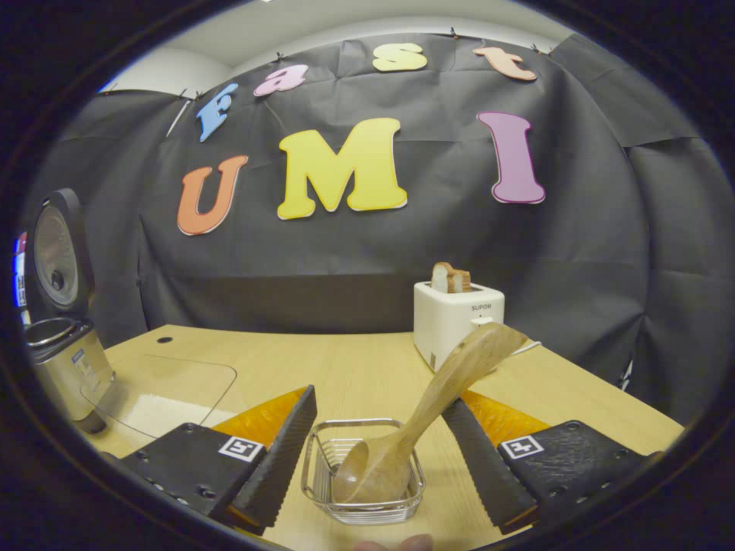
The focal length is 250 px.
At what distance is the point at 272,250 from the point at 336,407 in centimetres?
51.8

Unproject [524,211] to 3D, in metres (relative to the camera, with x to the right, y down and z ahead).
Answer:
(0.396, -0.197, 0.541)

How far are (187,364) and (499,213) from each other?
85.3 cm

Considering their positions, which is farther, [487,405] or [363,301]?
[363,301]

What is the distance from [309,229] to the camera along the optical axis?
65.2 cm

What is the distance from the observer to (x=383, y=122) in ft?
1.967

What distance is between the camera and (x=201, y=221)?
0.733 m

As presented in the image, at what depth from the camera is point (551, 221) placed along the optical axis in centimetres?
52.5

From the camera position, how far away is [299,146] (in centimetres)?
65.4

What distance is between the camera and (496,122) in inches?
20.55

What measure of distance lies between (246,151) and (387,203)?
1.845 ft

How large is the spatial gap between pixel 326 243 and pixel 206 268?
448 mm

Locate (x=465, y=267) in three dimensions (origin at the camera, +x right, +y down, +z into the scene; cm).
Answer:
(24.3, -2.7, 59.2)

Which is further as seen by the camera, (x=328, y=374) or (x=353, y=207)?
(x=353, y=207)

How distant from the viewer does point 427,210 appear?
58.7 cm

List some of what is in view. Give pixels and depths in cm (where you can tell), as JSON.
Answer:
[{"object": "wire chopstick holder", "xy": [315, 467]}, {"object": "wooden spoon", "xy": [453, 375]}, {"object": "white toaster", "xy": [457, 321], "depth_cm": 37.9}, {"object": "container", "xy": [364, 480]}]

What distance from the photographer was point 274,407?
106mm
